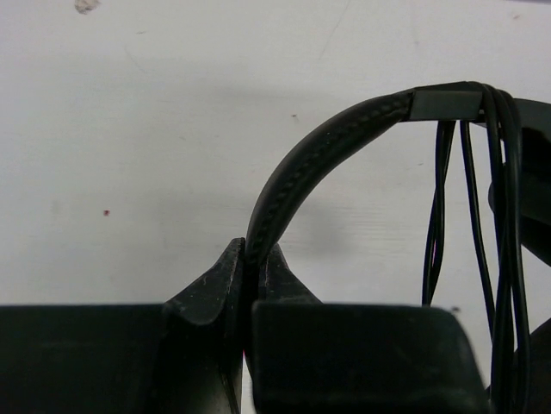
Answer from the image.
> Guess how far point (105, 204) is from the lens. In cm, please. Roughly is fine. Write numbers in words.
thirty-five centimetres
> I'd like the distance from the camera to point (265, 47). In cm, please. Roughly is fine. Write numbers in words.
thirty-eight centimetres
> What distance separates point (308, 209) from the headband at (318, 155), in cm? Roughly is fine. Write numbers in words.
twenty-six centimetres
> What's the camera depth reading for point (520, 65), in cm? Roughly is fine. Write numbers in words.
forty centimetres
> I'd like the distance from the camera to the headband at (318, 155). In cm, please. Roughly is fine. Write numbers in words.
eleven centimetres
